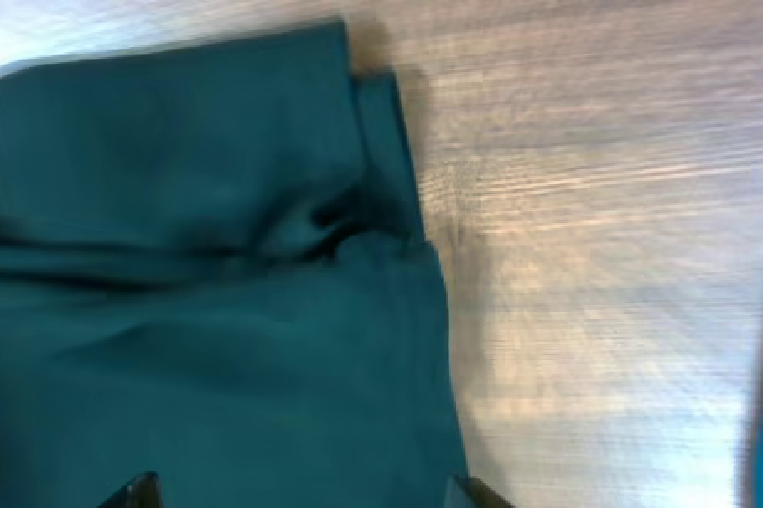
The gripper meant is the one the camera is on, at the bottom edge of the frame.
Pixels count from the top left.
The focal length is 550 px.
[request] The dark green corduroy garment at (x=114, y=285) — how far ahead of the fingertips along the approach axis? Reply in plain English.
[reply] Measured along the approach axis, the fingertips are short of the dark green corduroy garment at (x=114, y=285) by 6.0 inches.
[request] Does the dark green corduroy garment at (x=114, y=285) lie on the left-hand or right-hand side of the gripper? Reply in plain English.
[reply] Aligning the TCP with the dark green corduroy garment at (x=114, y=285) requires a shift to the left.
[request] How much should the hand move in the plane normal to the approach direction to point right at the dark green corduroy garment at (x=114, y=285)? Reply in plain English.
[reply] Aligning the claw with the dark green corduroy garment at (x=114, y=285) in the gripper frame takes 3.6 inches to the left and 1.0 inches down.
